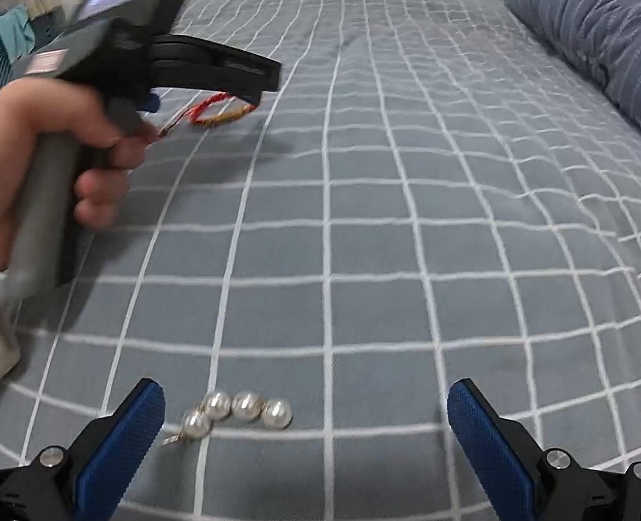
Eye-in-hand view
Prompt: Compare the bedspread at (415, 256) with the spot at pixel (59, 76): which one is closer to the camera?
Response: the spot at pixel (59, 76)

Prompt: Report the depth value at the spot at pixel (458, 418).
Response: 4.1 inches

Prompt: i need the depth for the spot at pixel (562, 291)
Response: 6.4 inches

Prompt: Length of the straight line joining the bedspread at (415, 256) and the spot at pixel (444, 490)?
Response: 4.4 inches

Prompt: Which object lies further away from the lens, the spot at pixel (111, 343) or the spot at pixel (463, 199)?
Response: the spot at pixel (463, 199)

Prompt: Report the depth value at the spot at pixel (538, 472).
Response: 2.4 inches

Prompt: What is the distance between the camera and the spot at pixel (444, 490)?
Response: 4.2 inches

